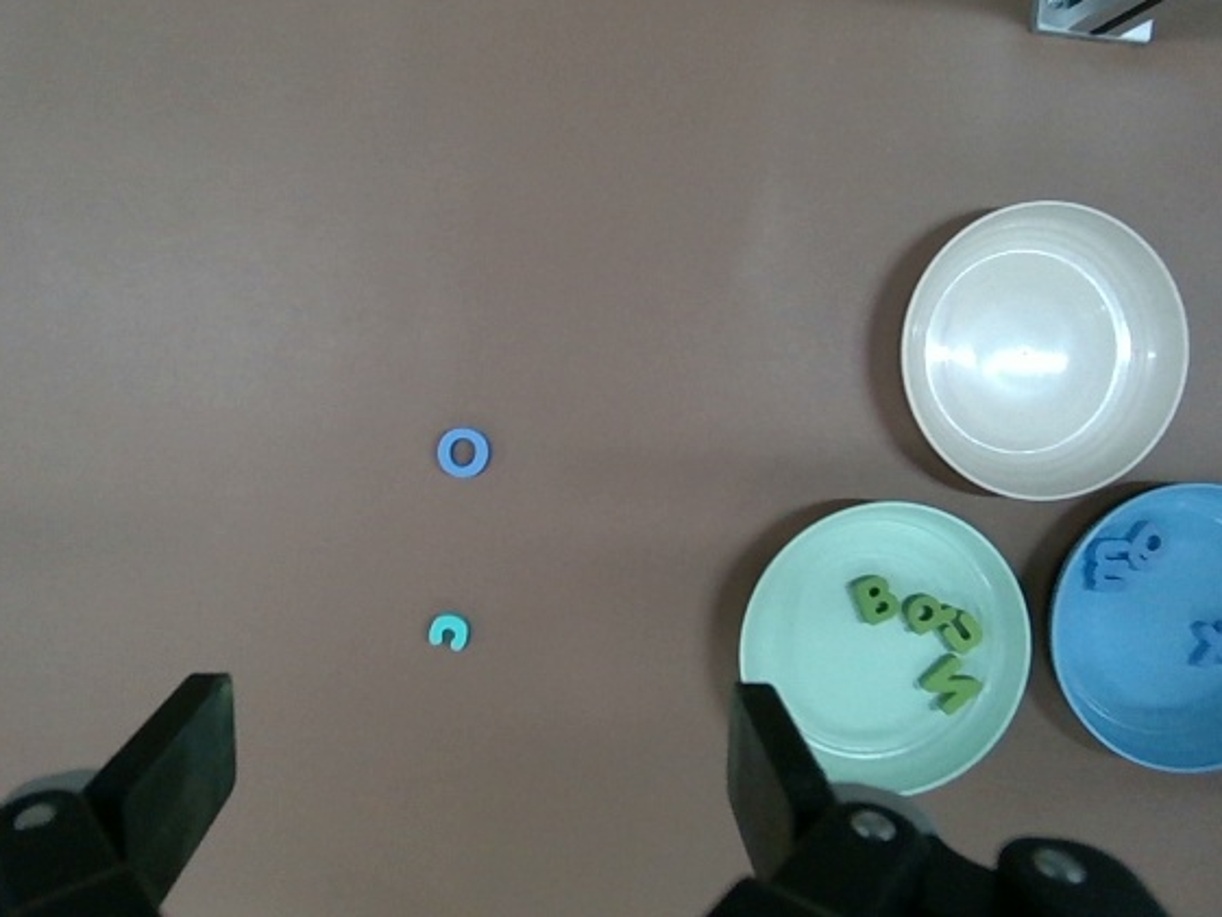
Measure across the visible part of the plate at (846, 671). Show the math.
Real size ≈ 19.4 cm
Opposite edges: (800, 536), (988, 748)
Apparent size = sqrt((988 - 800)^2 + (748 - 536)^2) = 283 px
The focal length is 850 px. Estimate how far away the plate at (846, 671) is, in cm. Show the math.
Depth = focal length * real size / apparent size = 850 * 19.4 / 283 = 58.3 cm
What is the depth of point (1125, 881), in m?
0.10
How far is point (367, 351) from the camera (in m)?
0.55
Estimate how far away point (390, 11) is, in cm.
54.6
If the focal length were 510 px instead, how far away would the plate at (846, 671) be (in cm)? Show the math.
Depth = focal length * real size / apparent size = 510 * 19.4 / 283 = 35.0 cm
